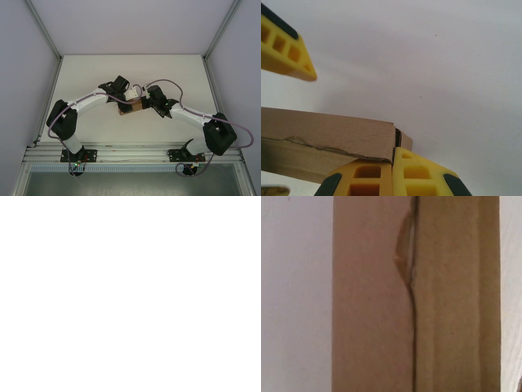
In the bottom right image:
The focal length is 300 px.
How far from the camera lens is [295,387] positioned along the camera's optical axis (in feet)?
0.61

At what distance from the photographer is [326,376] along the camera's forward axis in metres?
0.19

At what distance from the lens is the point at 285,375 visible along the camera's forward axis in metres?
0.19

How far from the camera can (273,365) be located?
0.19 meters

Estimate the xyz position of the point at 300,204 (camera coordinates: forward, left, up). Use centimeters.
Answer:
(18.6, 5.8, 5.7)

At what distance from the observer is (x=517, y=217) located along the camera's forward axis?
179 mm

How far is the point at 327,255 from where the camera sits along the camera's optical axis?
7.30 inches

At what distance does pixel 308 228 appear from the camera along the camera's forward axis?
18.6 cm

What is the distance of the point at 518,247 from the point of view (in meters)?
0.18

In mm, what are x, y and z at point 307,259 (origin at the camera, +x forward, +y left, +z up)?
(186, 52, 22)

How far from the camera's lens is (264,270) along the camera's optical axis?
188 mm

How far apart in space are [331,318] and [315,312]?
0.01 metres

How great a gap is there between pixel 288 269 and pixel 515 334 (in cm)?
14.4

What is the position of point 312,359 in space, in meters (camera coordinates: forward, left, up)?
(0.187, 0.049, -0.040)
